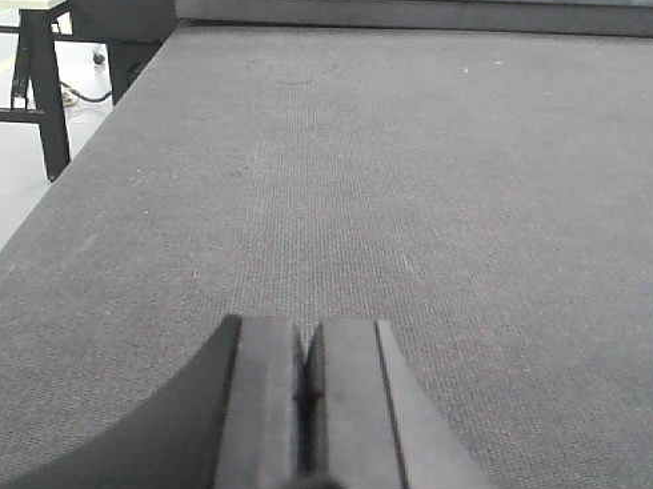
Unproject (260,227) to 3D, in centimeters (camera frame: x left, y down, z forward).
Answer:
(4.3, -1.1, 42.4)

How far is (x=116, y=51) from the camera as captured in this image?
3.914ft

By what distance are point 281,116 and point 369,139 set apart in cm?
9.4

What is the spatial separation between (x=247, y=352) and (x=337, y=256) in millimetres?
298

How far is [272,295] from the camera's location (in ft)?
1.157

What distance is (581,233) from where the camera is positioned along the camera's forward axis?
0.437m

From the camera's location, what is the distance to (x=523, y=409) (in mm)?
292

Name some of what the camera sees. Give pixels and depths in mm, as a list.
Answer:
- tabletop [415, 171]: 517 mm

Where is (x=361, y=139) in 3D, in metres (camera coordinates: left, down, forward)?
(-0.031, -0.093, 0.577)

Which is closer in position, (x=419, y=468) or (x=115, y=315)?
(x=419, y=468)

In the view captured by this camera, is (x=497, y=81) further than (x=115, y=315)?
Yes

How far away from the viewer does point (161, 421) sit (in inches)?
3.28

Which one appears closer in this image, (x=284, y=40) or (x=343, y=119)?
(x=343, y=119)

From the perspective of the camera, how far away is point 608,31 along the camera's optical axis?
39.99 inches

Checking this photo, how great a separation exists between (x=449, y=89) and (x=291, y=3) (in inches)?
13.22

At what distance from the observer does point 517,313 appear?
1.152 ft

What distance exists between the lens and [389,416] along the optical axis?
0.293 ft

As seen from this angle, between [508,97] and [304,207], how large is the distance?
0.345 m
